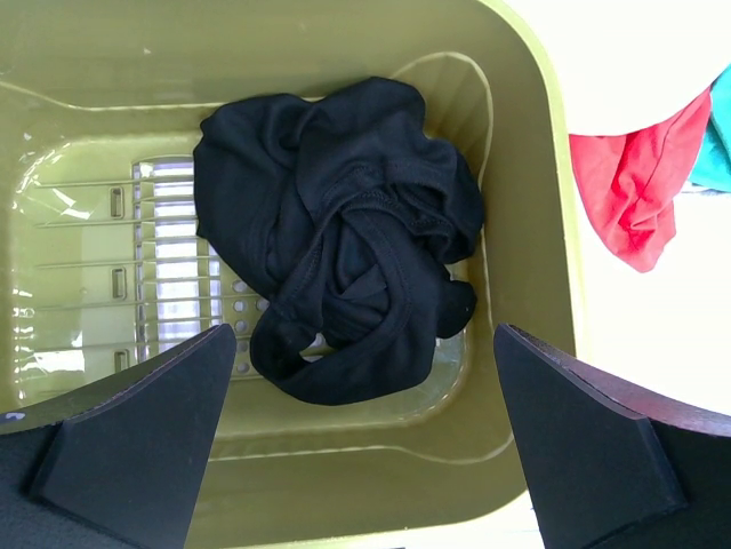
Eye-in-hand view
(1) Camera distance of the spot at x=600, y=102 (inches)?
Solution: 14.0 inches
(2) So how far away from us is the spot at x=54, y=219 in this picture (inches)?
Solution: 13.6 inches
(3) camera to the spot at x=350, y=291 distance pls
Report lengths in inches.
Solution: 11.1 inches
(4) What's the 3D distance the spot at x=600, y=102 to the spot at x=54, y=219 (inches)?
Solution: 17.4 inches
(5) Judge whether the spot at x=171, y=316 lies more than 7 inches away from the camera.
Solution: yep
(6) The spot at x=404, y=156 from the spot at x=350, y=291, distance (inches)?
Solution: 3.5 inches
